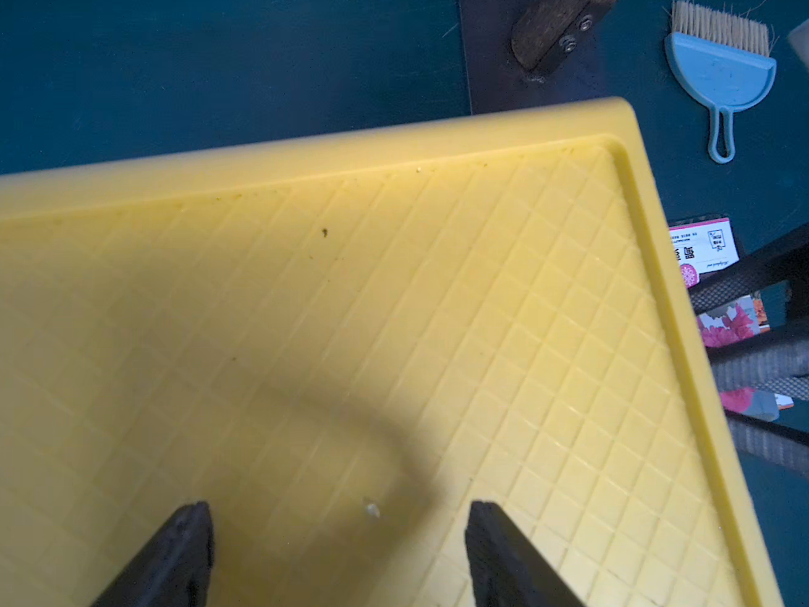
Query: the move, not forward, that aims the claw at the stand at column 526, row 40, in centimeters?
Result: 16.1 right; 8.3 up
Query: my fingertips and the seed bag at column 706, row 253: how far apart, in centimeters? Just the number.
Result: 43.8
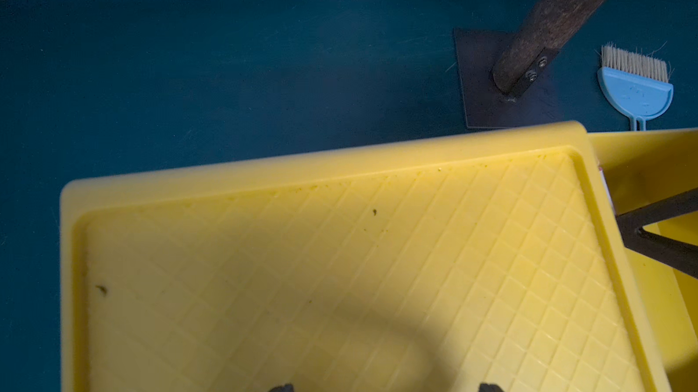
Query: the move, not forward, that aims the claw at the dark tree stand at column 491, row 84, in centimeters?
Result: 13.7 right; 5.2 up
